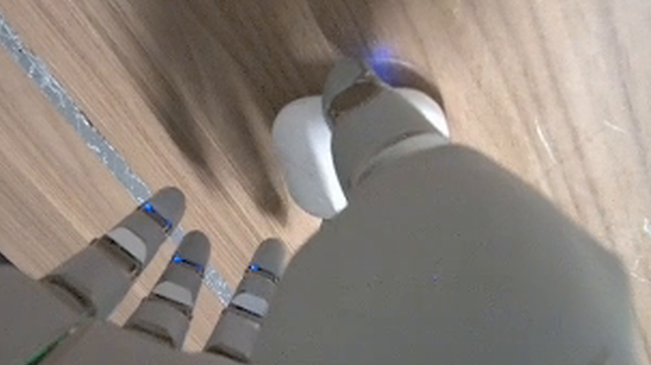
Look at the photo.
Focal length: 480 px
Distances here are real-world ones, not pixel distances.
| the point at 179,59 ↔ the point at 596,211 distance | 11.6 cm |
| the point at 505,39 ↔ the point at 572,166 distance | 3.4 cm |
| the point at 252,125 ↔ the point at 74,41 distance | 6.2 cm |
| farther from camera (the point at 505,39 vs the point at 256,89) | The point at 256,89 |
| distance from camera to the point at 252,125 | 14.4 cm |
